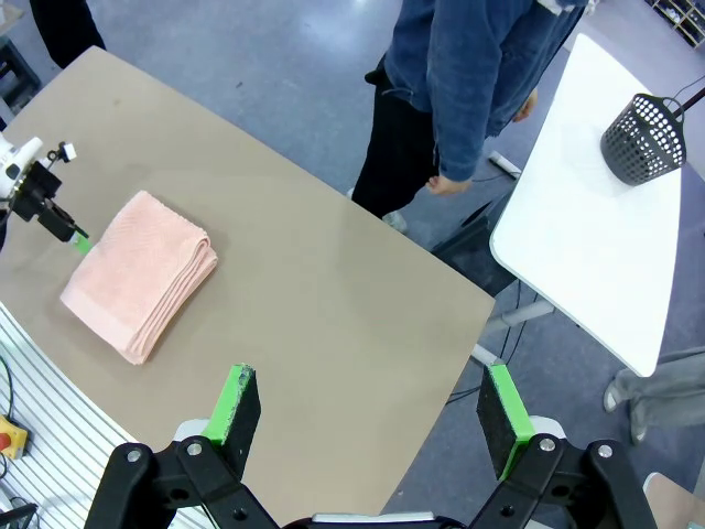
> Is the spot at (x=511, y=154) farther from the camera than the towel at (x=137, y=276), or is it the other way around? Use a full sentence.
Ranking the spot at (x=511, y=154) and the towel at (x=137, y=276) by depth, the farther comes out as the spot at (x=511, y=154).
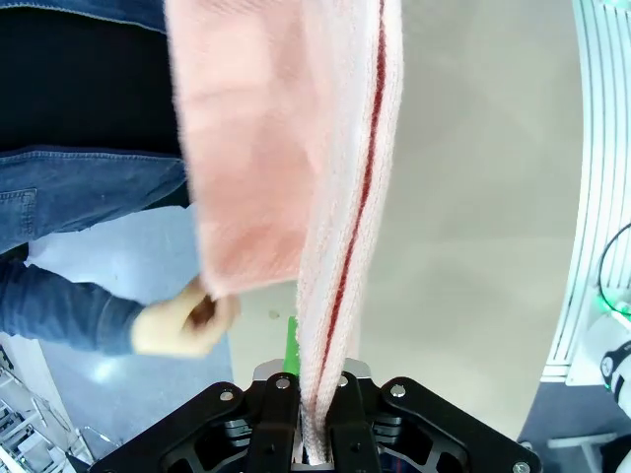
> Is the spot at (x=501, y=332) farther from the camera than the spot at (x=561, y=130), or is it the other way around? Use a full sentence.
Ranking the spot at (x=501, y=332) and the spot at (x=561, y=130) by depth, the farther comes out as the spot at (x=501, y=332).
